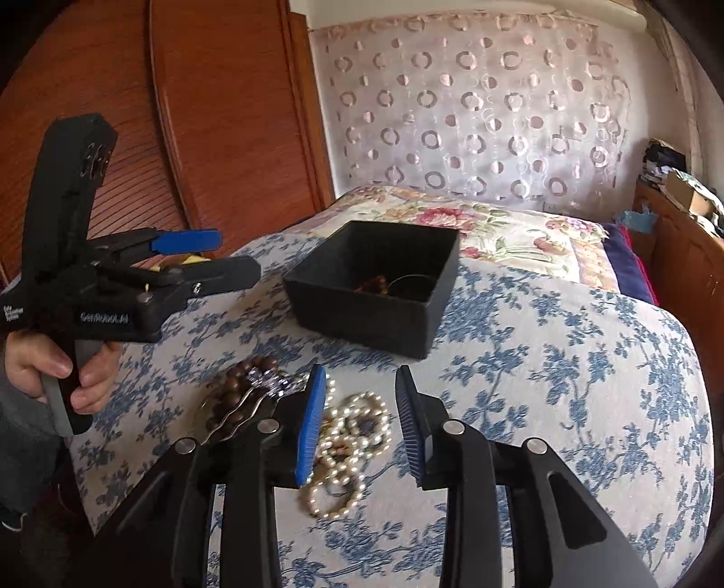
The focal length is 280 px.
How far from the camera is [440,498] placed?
127 millimetres

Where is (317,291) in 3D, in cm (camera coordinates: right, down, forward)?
(-3.3, -1.1, 21.6)

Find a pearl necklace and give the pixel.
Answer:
[353, 434]

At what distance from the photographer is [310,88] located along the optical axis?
167.5cm

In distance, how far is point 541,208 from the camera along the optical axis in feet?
5.318

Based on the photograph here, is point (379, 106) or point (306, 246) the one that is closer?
point (306, 246)

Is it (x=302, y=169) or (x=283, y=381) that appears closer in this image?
(x=283, y=381)

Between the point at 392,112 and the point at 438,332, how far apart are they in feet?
6.850

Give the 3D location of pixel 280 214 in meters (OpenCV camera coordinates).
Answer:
(-0.366, -0.415, 1.190)

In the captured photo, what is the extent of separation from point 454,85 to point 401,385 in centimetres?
209.2

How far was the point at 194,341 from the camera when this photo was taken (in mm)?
270

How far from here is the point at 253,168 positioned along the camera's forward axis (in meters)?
0.989

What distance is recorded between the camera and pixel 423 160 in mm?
1860

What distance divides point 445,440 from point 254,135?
1227 mm

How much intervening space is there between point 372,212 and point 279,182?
1.478 feet

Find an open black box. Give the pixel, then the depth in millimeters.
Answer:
(389,317), 197 millimeters

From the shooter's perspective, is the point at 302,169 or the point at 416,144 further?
the point at 416,144

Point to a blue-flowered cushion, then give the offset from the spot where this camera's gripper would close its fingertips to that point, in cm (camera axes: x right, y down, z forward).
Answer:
(566, 362), offset (16.7, 1.0, 5.0)

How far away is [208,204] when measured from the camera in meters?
0.849

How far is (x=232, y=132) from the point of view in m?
0.839
